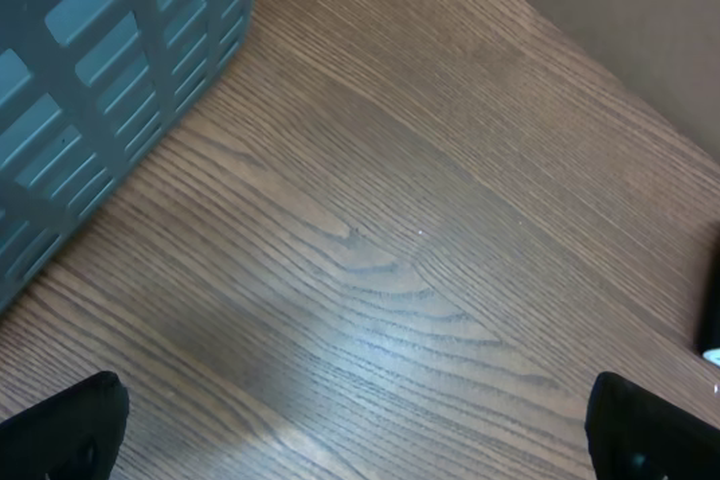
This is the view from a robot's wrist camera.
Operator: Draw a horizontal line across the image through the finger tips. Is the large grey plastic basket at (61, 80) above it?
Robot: yes
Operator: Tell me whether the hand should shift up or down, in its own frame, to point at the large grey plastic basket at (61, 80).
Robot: up
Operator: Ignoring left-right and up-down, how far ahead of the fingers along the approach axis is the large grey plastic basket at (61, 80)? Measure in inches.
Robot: 2.5 in
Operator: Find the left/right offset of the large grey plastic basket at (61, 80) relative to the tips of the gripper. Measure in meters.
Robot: 0.084 m left
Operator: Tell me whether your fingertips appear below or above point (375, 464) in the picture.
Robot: above
